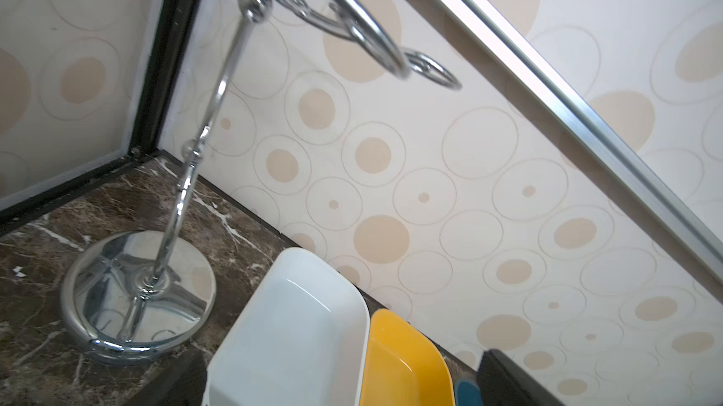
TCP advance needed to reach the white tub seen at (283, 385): 15.1 cm
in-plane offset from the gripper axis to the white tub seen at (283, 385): 6.9 cm left, then 24.9 cm down
